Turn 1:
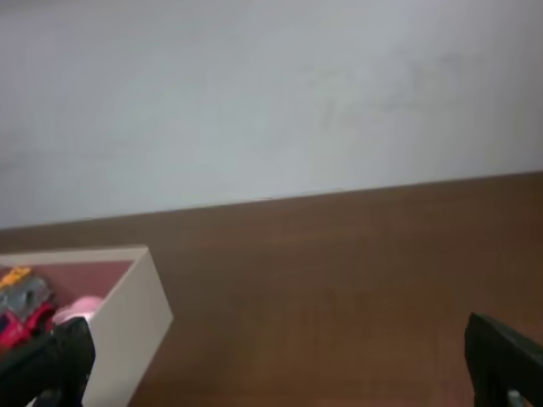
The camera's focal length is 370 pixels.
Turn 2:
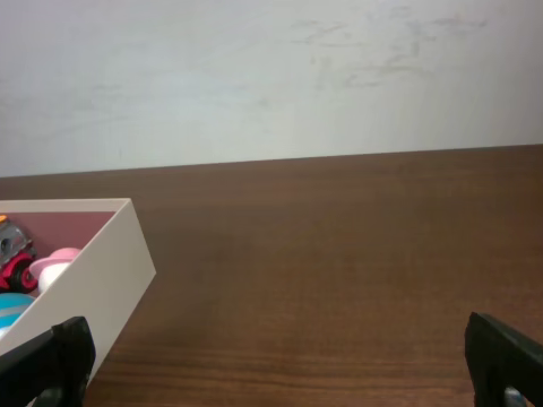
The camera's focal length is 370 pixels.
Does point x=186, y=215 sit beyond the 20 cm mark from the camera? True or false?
true
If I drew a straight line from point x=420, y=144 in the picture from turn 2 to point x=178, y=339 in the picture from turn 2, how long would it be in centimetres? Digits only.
47.1
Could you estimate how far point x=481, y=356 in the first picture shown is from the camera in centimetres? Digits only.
8.8
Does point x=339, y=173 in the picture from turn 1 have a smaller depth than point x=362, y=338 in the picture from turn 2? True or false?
false
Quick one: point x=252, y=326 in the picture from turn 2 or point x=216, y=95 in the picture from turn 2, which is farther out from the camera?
point x=216, y=95 in the picture from turn 2
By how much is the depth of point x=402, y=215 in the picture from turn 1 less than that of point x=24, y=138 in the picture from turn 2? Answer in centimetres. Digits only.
12.2
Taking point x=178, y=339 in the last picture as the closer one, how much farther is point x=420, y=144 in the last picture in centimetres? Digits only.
27.6
